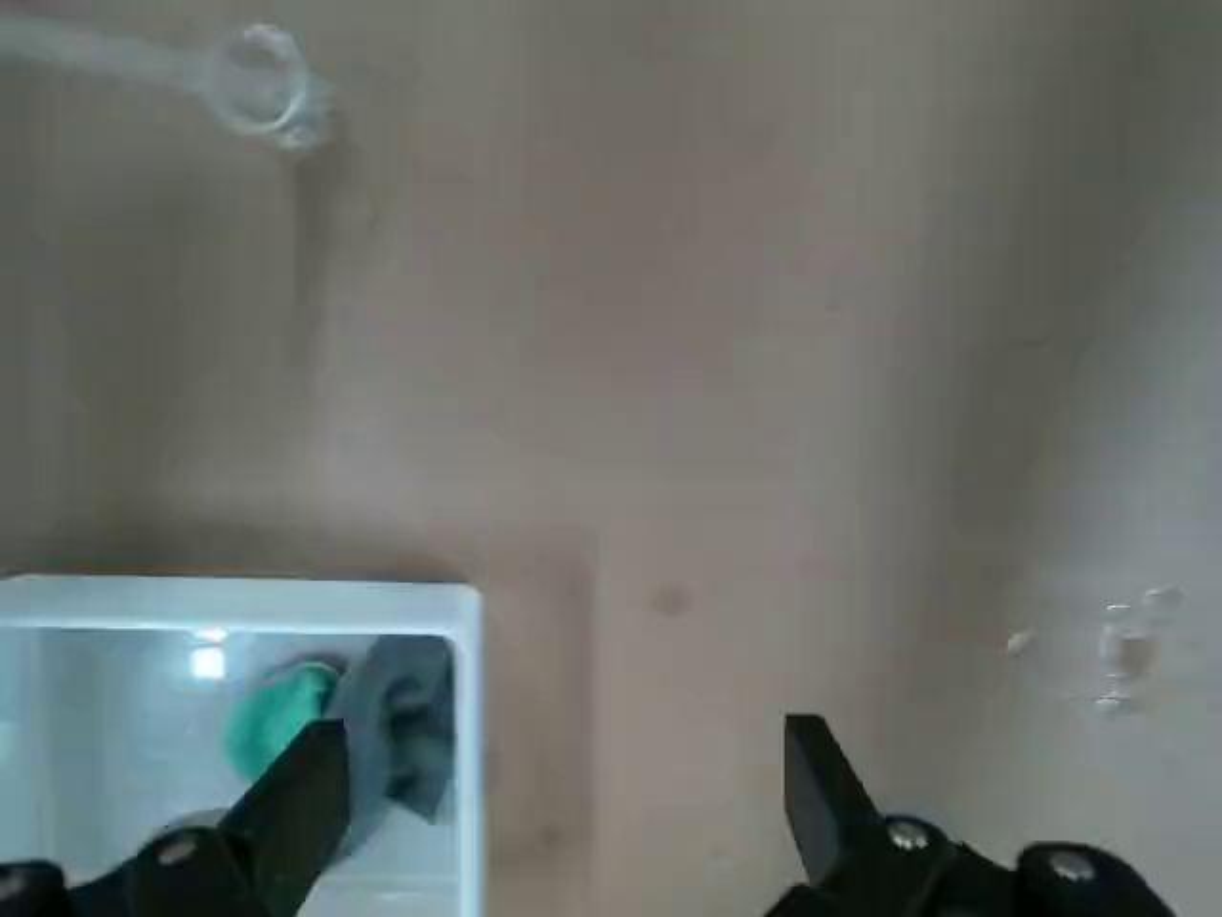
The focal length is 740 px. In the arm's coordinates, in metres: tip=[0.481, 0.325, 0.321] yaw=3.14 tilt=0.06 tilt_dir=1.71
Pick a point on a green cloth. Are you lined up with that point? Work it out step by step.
Green cloth: pixel (270, 717)
Spot straight below the gripper: (597, 460)
Offset right in the picture: about -0.212 m
Offset up in the picture: about -0.161 m
Picture right, in the arm's axes = (cos(yaw), sin(yaw)) = (cos(3.14), sin(3.14)) = (-1.000, 0.002)
Picture up, in the arm's axes = (-sin(yaw), cos(yaw)) = (-0.002, -1.000)
Move = offset right * picture right + offset up * picture up = -0.212 * (-1.000, 0.002) + (-0.161) * (-0.002, -1.000) = (0.212, 0.161) m
Goal = tip + move = (0.481, 0.325) + (0.212, 0.161) = (0.693, 0.486) m
Distance to move = sqrt(0.212^2 + 0.161^2) = 0.266 m
Lined up (within 0.02 m)? 0.266 >= 0.02, so no
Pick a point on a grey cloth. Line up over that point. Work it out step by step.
Grey cloth: pixel (392, 698)
Spot straight below the gripper: (597, 460)
Offset right in the picture: about -0.129 m
Offset up in the picture: about -0.142 m
Picture right, in the arm's axes = (cos(yaw), sin(yaw)) = (cos(3.14), sin(3.14)) = (-1.000, 0.002)
Picture up, in the arm's axes = (-sin(yaw), cos(yaw)) = (-0.002, -1.000)
Move = offset right * picture right + offset up * picture up = -0.129 * (-1.000, 0.002) + (-0.142) * (-0.002, -1.000) = (0.129, 0.142) m
Goal = tip + move = (0.481, 0.325) + (0.129, 0.142) = (0.610, 0.467) m
Distance to move = sqrt(0.129^2 + 0.142^2) = 0.192 m
Lined up to begin with (within 0.02 m)? 0.192 >= 0.02, so no
